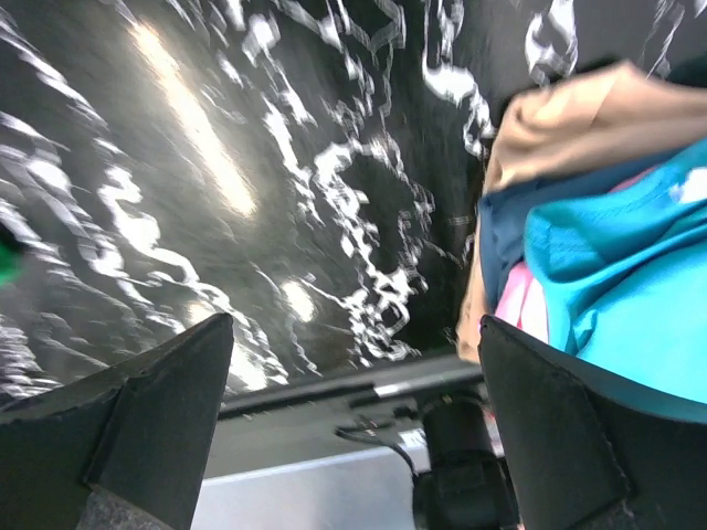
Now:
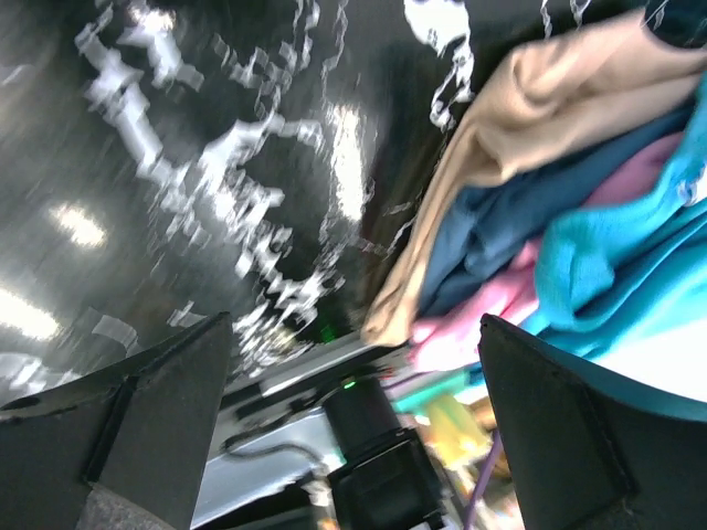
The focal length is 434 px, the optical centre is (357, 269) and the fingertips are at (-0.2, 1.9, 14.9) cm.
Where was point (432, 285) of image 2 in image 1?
[489, 288]
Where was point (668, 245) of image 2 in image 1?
[662, 238]
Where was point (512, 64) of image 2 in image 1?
[513, 106]
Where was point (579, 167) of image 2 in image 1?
[579, 179]
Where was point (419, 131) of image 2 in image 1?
[460, 158]
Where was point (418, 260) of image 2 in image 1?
[475, 264]
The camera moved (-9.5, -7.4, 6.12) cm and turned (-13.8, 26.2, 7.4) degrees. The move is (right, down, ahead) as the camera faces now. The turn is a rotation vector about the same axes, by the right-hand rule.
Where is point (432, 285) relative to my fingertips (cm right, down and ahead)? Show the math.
In image 1: (489, 288)
Lens distortion: small
Corrected for the turn = (489, 288) rotated by (13.8, -26.2, -7.4) degrees = (281, 178)
Shift in x = 281 - 432 = -151 px
Pixels from centre = 281 - 357 = -76 px
Depth = (focal length * move right - pixels from centre * move ahead) / shift = (434 * (-9.5) - (-76) * 6.12) / (-151) = (-4123 - (-465.12)) / (-151) = -3657.88 / (-151) = 24.2 cm
Right of the camera = (x - centre x) * depth / focal length = (432 - 357) * 24.2 / 434 = 4.2 cm
Down from the camera = (y - centre y) * depth / focal length = (285 - 269) * 24.2 / 434 = 0.9 cm
Offset = (right, down, depth) - fingertips = (4.2, 0.9, 24.2) - (-0.2, 1.9, 14.9) = (4.4, -1.0, 9.3) cm
Between the fingers? no
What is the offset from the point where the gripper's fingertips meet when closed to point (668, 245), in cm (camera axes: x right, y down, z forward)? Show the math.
In image 1: (662, 238)
Lens distortion: small
Corrected for the turn = (662, 238) rotated by (13.8, -26.2, -7.4) degrees = (421, 120)
Shift in x = 421 - 668 = -247 px
Pixels from centre = 421 - 357 = 64 px
Depth = (focal length * move right - pixels from centre * move ahead) / shift = (434 * (-9.5) - 64 * 6.12) / (-247) = (-4123 - 391.68) / (-247) = -4514.68 / (-247) = 18.3 cm
Right of the camera: about 13.3 cm
Down from the camera: about -1.0 cm
Offset = (right, down, depth) - fingertips = (13.3, -1.0, 18.3) - (-0.2, 1.9, 14.9) = (13.5, -2.9, 3.4) cm
Between the fingers? no
